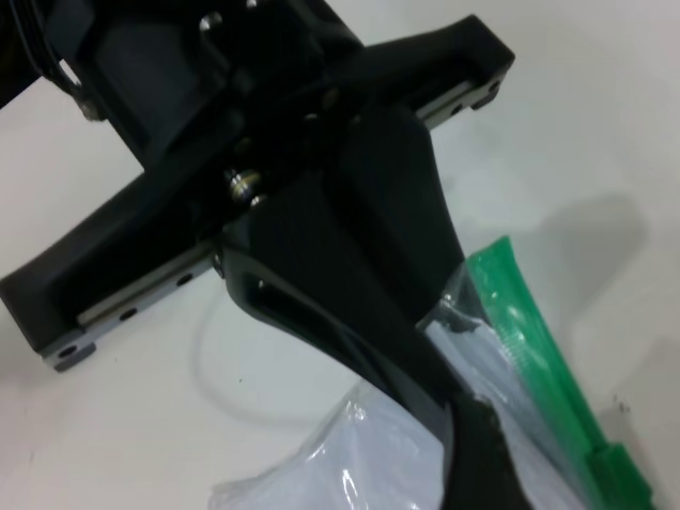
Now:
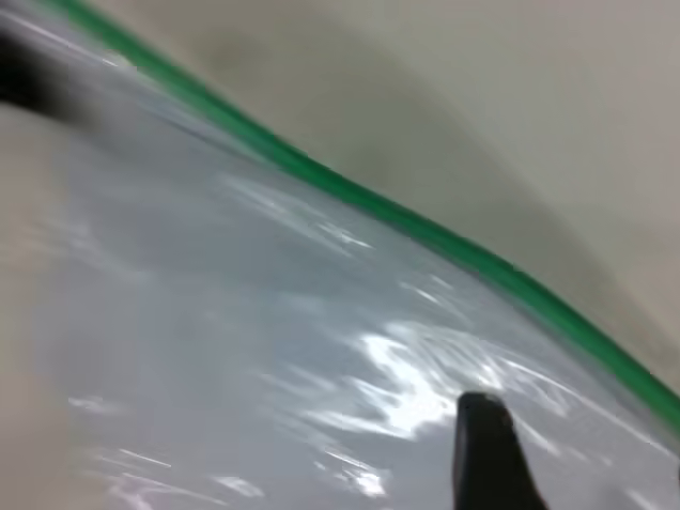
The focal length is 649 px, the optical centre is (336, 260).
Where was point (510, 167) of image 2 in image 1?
out of view
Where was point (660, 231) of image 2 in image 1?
out of view
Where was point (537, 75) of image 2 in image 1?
out of view
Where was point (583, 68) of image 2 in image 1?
out of view
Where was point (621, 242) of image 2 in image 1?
out of view
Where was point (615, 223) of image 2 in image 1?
out of view
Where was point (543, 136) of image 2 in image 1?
out of view
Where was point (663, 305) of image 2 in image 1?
out of view
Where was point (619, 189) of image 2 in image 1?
out of view
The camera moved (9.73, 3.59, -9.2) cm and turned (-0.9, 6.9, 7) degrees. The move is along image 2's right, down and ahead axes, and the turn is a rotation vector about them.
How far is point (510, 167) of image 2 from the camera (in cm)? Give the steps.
In image 1: out of view, so can't triangulate
Depth ≈ 26.9 cm
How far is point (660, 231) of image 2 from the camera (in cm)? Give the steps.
In image 1: out of view, so can't triangulate
Depth ≈ 23.6 cm
